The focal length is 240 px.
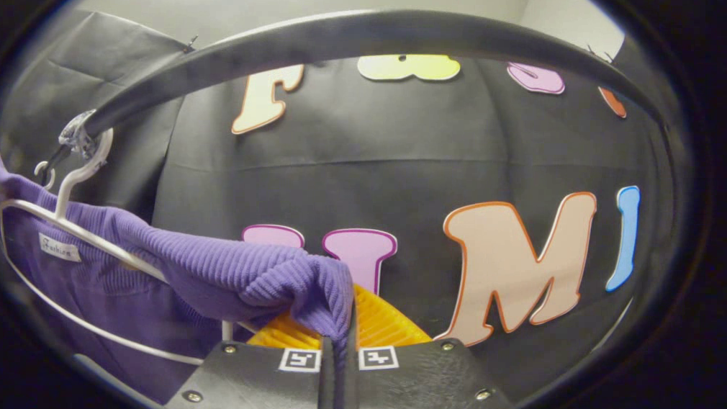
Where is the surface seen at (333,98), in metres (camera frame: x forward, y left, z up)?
(0.445, 0.060, 0.260)

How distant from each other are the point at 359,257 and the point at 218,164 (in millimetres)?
413

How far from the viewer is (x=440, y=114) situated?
0.389 metres

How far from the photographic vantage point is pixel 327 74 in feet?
1.533

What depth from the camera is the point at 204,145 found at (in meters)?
0.482

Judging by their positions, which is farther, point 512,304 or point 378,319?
point 512,304

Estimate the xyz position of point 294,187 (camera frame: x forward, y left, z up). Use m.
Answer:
(0.415, 0.128, 0.035)

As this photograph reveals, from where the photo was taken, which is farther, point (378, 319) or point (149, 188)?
point (149, 188)

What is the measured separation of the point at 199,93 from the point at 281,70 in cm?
32.4

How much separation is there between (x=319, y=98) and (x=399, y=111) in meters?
0.185

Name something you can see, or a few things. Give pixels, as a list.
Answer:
- small white label (58,248)

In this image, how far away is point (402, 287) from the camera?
0.354 m

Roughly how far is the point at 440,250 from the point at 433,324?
15.1cm

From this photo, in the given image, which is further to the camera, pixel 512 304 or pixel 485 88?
pixel 485 88

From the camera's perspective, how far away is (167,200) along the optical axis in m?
0.443

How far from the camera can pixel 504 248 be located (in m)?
0.307

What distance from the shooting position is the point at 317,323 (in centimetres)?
8.8

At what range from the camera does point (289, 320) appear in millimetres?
92
